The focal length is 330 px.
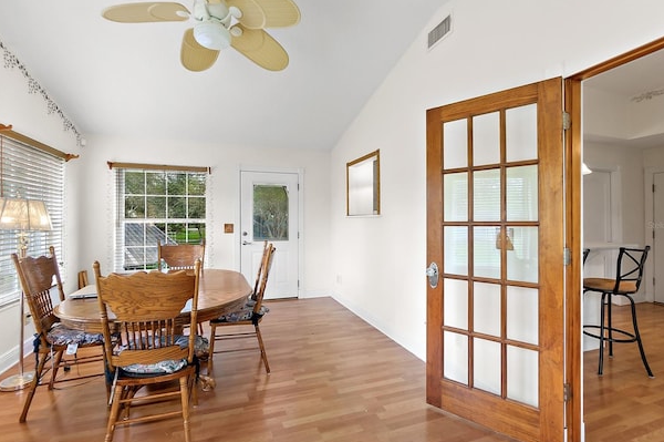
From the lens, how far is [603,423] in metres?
2.04

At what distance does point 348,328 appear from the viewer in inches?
150

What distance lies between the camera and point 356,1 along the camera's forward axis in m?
2.67

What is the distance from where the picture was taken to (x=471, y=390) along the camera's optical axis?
2.06 m

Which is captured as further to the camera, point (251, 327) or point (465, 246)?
point (251, 327)

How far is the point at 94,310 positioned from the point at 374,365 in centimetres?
210

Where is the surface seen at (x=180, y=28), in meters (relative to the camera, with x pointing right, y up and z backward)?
(-1.28, 1.63, -2.85)

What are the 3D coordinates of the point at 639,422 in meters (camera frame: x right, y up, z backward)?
(1.90, -1.25, -2.04)

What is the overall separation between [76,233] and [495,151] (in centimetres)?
474

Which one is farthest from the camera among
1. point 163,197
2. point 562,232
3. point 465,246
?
point 163,197

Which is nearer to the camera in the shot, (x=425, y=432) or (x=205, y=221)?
(x=425, y=432)

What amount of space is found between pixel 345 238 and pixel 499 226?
9.64ft

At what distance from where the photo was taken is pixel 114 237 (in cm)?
441

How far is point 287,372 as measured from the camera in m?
2.71

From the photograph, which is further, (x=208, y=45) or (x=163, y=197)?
(x=163, y=197)

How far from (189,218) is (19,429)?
9.95 ft

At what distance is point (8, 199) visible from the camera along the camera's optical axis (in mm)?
2481

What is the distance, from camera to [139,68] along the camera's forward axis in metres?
3.25

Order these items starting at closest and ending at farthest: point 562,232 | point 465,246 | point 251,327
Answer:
point 562,232 < point 465,246 < point 251,327

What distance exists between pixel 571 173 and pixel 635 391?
1.88 meters

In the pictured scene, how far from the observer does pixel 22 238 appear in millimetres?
2685

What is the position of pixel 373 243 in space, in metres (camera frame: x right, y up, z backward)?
(0.49, -0.26, -3.95)

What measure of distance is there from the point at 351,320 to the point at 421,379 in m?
1.58
